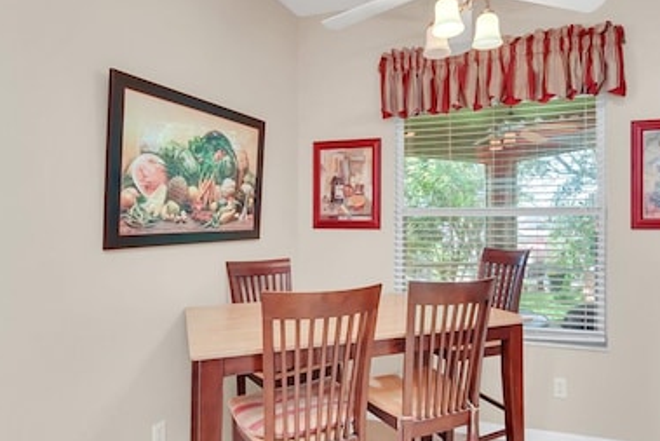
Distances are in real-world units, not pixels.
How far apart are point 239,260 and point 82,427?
119 cm

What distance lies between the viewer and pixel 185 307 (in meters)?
2.54

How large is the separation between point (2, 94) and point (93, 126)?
0.36 m

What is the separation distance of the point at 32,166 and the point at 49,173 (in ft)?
0.23

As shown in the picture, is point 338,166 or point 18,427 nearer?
point 18,427

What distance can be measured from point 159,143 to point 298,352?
123cm

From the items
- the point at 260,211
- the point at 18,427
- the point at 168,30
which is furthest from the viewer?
the point at 260,211

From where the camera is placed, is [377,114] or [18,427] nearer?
[18,427]

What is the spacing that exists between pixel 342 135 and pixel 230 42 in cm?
95

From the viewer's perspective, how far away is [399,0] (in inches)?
80.7

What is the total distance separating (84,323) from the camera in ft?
6.56

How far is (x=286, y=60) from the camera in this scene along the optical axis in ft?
11.1

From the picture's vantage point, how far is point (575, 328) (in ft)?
9.24

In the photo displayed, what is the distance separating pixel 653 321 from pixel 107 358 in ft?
8.97

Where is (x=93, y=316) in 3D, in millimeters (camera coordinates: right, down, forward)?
(-916, 377, 2038)

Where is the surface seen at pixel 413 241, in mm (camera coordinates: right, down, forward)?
(579, 141, 3292)

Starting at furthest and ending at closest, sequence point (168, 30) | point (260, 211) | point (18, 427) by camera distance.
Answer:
point (260, 211)
point (168, 30)
point (18, 427)

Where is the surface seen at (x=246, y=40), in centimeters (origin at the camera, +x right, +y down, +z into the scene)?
(-48, -106, 300)

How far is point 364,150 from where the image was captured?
11.0 feet

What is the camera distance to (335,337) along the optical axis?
5.42 feet

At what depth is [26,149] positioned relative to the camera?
178 centimetres

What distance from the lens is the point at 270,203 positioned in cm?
326
